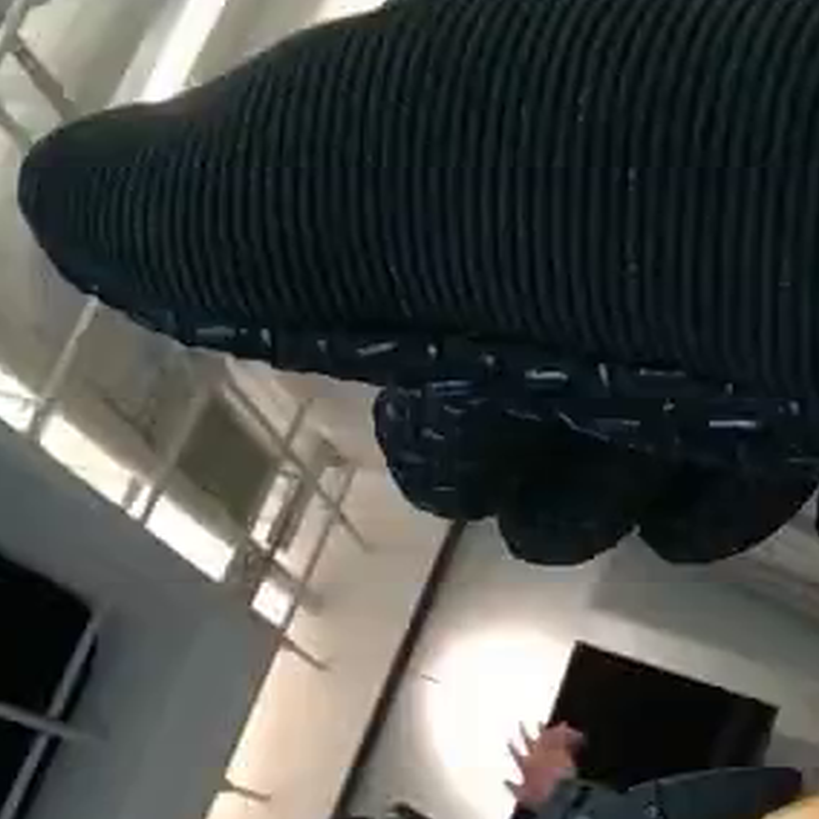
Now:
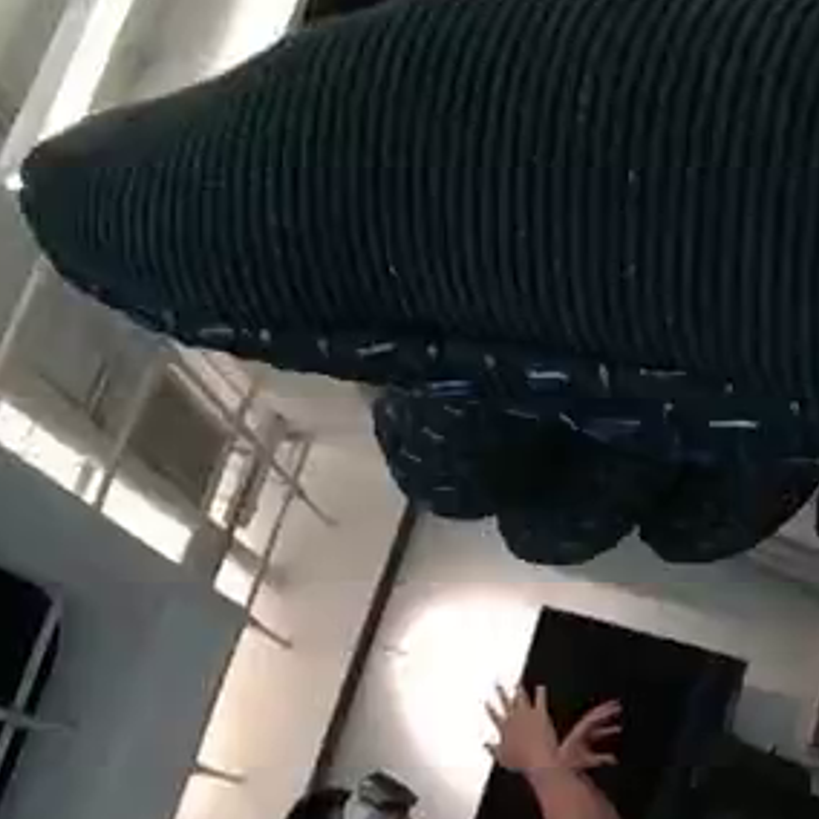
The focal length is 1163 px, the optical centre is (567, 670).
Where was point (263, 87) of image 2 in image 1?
on the gripper
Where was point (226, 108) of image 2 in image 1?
on the gripper
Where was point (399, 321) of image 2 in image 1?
on the gripper
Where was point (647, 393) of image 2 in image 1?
on the gripper
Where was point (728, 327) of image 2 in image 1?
on the gripper
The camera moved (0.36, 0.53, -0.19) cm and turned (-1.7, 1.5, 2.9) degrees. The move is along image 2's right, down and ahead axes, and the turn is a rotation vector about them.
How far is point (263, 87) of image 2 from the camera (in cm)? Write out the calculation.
Same point in image 1: it moves with the camera, so can't triangulate
Depth by eye ~ 7.7 cm
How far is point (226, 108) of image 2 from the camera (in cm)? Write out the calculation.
Same point in image 1: it moves with the camera, so can't triangulate
Depth by eye ~ 7.8 cm
